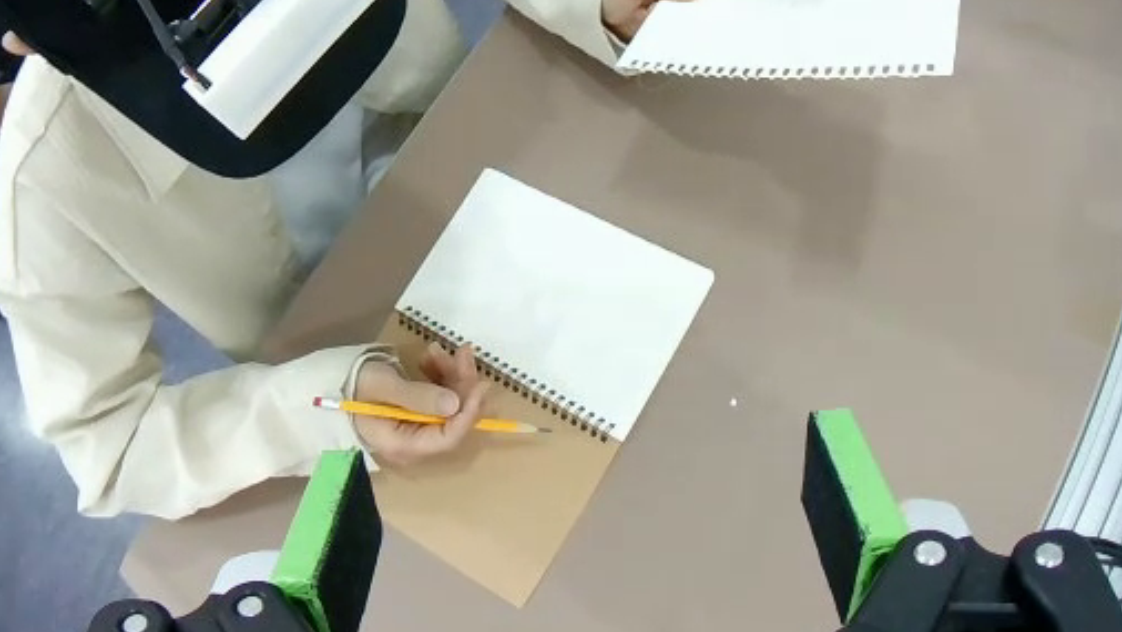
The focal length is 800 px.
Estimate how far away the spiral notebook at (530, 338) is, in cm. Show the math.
Physical size ~ 28.0 cm
Edges: (419, 542), (596, 219)
Size in pixels = sqrt((596 - 419)**2 + (542 - 219)**2) = 368 px
Depth = focal length * physical size / size in pixels = 800 * 28.0 / 368 = 60.9 cm
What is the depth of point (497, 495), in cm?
55.5
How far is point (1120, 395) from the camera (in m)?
0.579
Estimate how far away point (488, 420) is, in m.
0.566
